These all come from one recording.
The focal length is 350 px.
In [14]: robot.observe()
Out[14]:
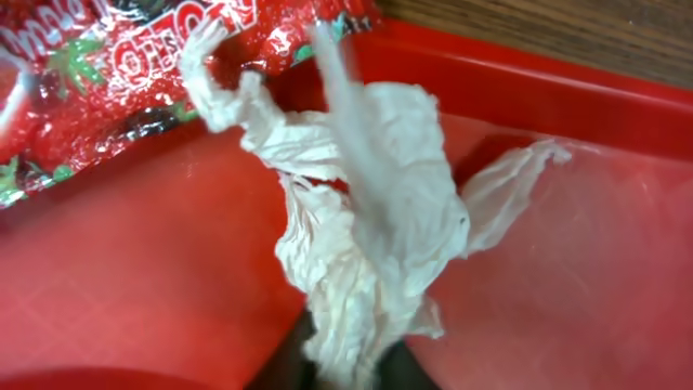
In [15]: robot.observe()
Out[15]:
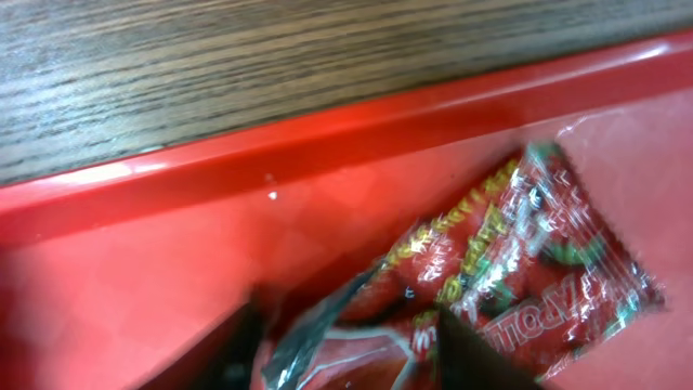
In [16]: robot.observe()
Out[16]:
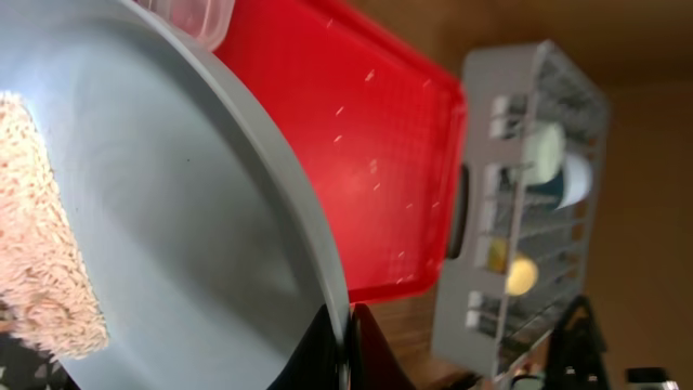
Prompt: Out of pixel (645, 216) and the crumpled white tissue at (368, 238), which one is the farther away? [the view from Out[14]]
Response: Pixel (645, 216), by depth.

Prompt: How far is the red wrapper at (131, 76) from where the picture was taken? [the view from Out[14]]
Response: 70 millimetres.

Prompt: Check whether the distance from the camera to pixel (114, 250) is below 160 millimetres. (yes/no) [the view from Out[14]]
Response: yes

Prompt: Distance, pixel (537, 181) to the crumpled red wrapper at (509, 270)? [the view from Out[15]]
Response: Approximately 23 millimetres.

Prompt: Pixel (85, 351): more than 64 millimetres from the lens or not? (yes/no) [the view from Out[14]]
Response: yes

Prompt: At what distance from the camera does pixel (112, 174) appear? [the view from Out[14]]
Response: Its depth is about 86 millimetres.

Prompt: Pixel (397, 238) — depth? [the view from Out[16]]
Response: Looks like 455 millimetres.

